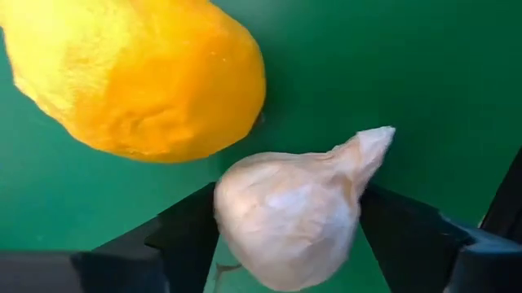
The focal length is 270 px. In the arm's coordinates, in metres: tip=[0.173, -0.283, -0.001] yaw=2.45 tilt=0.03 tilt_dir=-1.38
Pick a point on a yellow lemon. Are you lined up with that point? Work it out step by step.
Yellow lemon: pixel (140, 69)
Where the gripper would land: (287, 195)
Offset right in the image ≈ -0.034 m
Offset up in the image ≈ 0.051 m
Image right, in the arm's axes = (cos(yaw), sin(yaw)) = (cos(2.45), sin(2.45)) = (-0.770, 0.638)
Image up, in the arm's axes = (-sin(yaw), cos(yaw)) = (-0.638, -0.770)
Move = offset right × image right + offset up × image up = -0.034 × (-0.770, 0.638) + 0.051 × (-0.638, -0.770) = (-0.006, -0.061) m
Target = tip + move = (0.173, -0.283) + (-0.006, -0.061) = (0.167, -0.344) m
Length of the move = √((-0.006)² + (-0.061)²) = 0.061 m
Lined up (within 0.02 m)? 0.061 ≥ 0.02, so no
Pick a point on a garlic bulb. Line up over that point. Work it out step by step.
Garlic bulb: pixel (287, 194)
Where the gripper would land: (287, 195)
Offset right in the image ≈ -0.003 m
Offset up in the image ≈ 0.017 m
Image right, in the arm's axes = (cos(yaw), sin(yaw)) = (cos(2.45), sin(2.45)) = (-0.770, 0.638)
Image up, in the arm's axes = (-sin(yaw), cos(yaw)) = (-0.638, -0.770)
Move = offset right × image right + offset up × image up = -0.003 × (-0.770, 0.638) + 0.017 × (-0.638, -0.770) = (-0.009, -0.015) m
Target = tip + move = (0.173, -0.283) + (-0.009, -0.015) = (0.164, -0.298) m
Length of the move = √((-0.009)² + (-0.015)²) = 0.017 m
Already lined up (within 0.02 m)? 0.017 < 0.02, so yes
